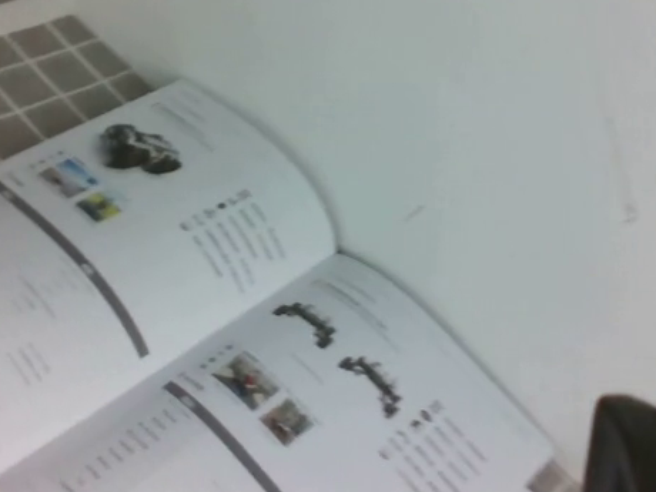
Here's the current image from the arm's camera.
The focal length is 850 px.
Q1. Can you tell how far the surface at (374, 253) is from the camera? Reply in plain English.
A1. Relative to the camera, the surface at (374, 253) sits at a depth of 0.628 metres.

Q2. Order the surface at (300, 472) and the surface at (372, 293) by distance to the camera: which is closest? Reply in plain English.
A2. Between the surface at (372, 293) and the surface at (300, 472), the nearer to the camera turns out to be the surface at (300, 472).

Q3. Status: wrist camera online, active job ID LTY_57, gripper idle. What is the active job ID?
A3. The active job ID is LTY_57.

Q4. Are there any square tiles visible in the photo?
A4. Yes, there are some brownish-grey square tiles in the upper left corner.

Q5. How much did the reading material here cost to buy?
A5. I can't tell what it cost from the photo.

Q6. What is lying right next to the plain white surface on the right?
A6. An open book or catalogue with printed pictures and text is next to the plain white surface.

